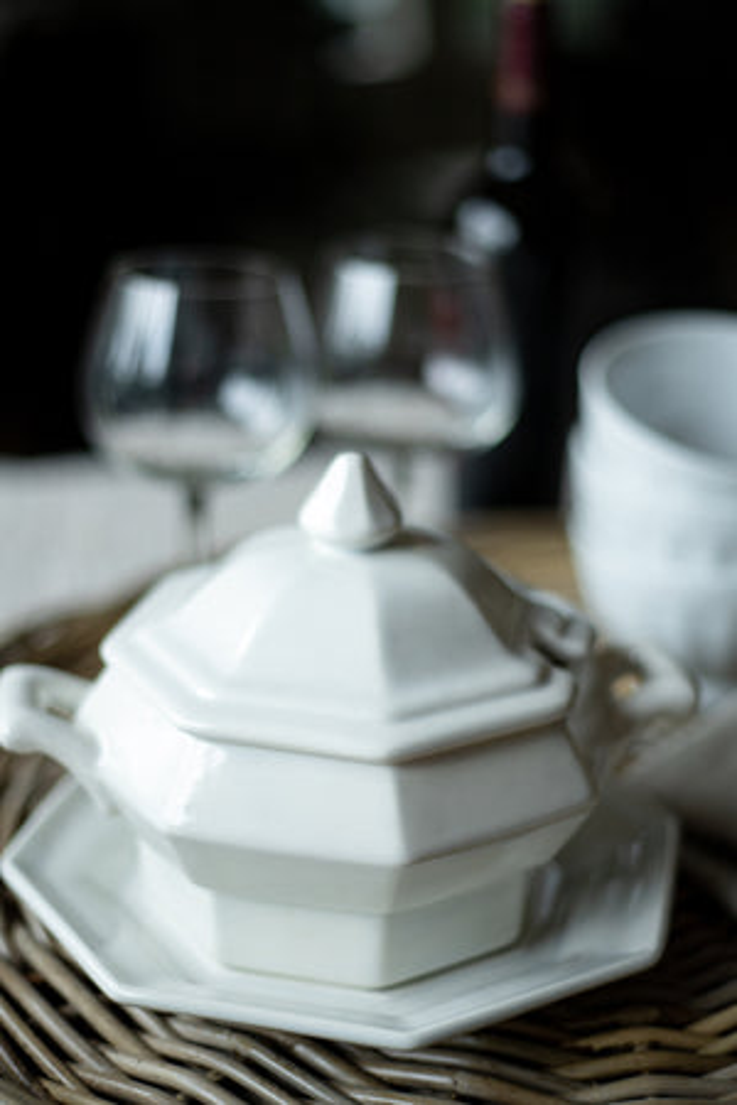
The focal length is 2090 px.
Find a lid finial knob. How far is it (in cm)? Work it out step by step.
Pixel: (352, 507)
Opposite edges: (332, 462), (369, 546)
Size in the image = √((369 - 332)² + (546 - 462)²) = 92 px
Actual size ≈ 2.7 cm
Distance = focal length · actual size / size in the image = 2090 · 2.7 / 92 = 61.3 cm
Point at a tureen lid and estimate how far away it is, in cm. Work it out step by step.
Pixel: (340, 637)
Opposite edges: (114, 632), (566, 671)
Size in the image = √((566 - 114)² + (671 - 632)²) = 454 px
Actual size ≈ 13.3 cm
Distance = focal length · actual size / size in the image = 2090 · 13.3 / 454 = 61.2 cm
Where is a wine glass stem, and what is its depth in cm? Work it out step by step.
Pixel: (197, 521)
Opposite edges: (195, 482), (200, 561)
Size in the image = √((200 - 195)² + (561 - 482)²) = 79 px
Actual size ≈ 3.6 cm
Distance = focal length · actual size / size in the image = 2090 · 3.6 / 79 = 95.2 cm
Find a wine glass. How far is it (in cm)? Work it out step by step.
Pixel: (200, 372)
Opposite edges: (195, 249), (205, 553)
Size in the image = √((205 - 195)² + (553 - 249)²) = 304 px
Actual size ≈ 13.7 cm
Distance = focal length · actual size / size in the image = 2090 · 13.7 / 304 = 94.2 cm
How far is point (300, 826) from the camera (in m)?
0.584
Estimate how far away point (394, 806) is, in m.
0.585
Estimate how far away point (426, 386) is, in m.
1.011
